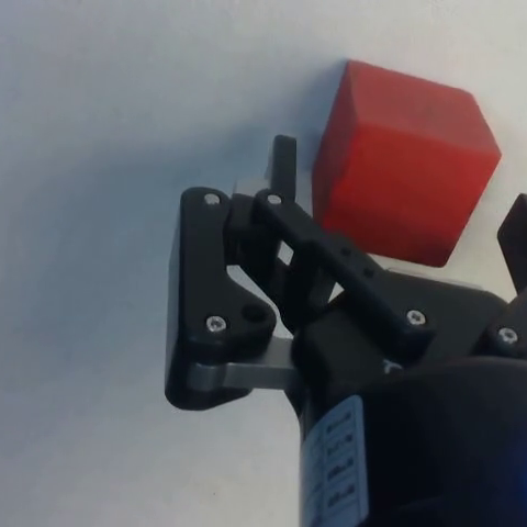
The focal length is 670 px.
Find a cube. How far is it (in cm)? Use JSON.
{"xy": [404, 160], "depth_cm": 20.7}
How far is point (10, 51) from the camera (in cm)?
24.1
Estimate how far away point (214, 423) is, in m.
0.37
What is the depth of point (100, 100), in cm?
25.3
